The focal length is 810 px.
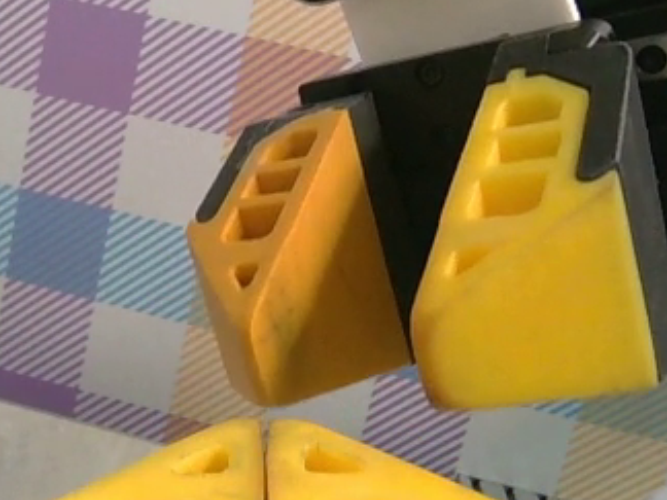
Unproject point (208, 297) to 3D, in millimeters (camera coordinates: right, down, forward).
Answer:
(-21, 8, 138)

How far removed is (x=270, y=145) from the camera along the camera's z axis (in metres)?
0.16

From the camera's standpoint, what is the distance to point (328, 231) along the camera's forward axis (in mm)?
150

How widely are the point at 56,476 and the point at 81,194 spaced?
0.809ft

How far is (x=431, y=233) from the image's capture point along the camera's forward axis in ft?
0.63

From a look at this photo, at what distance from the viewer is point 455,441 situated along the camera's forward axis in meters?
0.75

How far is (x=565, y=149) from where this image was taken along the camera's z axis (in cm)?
12.6

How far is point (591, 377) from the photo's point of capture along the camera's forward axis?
11.8 cm

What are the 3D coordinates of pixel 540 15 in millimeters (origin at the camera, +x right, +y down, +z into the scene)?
(44, -50, 173)

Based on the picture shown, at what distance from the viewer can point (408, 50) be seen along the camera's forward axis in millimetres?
184

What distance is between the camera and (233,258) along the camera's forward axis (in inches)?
5.39

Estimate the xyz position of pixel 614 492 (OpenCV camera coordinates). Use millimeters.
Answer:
(245, 211, 760)

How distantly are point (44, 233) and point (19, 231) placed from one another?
24mm

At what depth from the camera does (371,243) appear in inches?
6.60

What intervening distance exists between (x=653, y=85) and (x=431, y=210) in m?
0.06

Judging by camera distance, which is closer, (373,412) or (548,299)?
(548,299)

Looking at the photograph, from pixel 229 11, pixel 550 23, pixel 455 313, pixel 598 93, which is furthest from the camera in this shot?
pixel 229 11

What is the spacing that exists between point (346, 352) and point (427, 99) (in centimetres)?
6.1

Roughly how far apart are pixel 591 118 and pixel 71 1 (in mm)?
634

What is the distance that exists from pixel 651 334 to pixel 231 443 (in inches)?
2.58

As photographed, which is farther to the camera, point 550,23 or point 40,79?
point 40,79

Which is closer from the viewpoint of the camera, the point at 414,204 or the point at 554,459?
the point at 414,204

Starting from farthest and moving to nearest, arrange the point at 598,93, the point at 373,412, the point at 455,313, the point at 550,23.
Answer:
1. the point at 373,412
2. the point at 550,23
3. the point at 598,93
4. the point at 455,313
